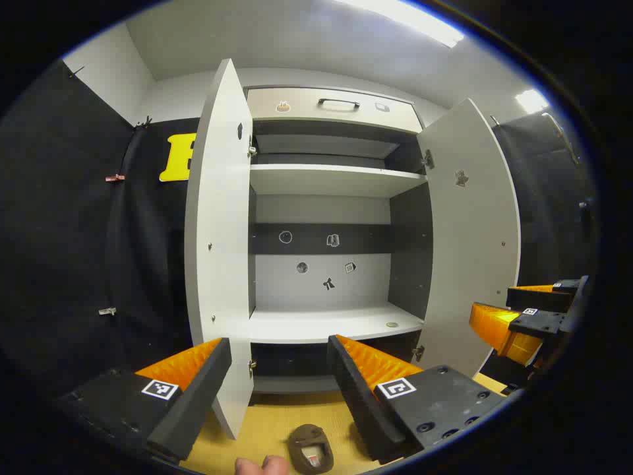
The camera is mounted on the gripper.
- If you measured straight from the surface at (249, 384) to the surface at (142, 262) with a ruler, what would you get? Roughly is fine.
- 31 in.
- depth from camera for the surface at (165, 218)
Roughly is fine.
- 31 in.
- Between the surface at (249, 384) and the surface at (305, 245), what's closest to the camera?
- The surface at (249, 384).
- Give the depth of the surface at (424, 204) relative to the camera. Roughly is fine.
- 21 in.
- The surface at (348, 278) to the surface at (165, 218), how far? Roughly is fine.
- 33 in.
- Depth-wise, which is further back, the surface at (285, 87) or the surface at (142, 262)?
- The surface at (142, 262).
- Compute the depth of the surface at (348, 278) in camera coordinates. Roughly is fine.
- 28 in.
